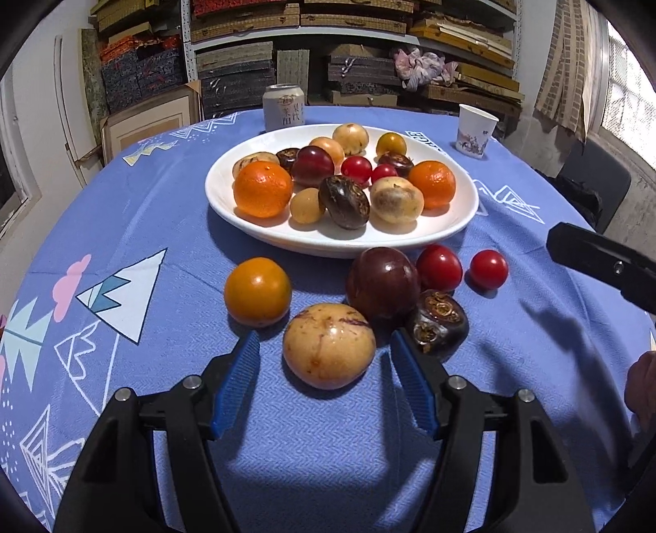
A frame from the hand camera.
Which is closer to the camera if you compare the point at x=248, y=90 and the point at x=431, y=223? point at x=431, y=223
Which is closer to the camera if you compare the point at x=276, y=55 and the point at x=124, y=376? point at x=124, y=376
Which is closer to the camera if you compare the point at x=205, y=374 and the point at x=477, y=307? point at x=205, y=374
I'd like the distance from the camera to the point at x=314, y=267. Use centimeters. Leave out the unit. 17.7
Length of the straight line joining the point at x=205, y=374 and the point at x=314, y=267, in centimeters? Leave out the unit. 11.1
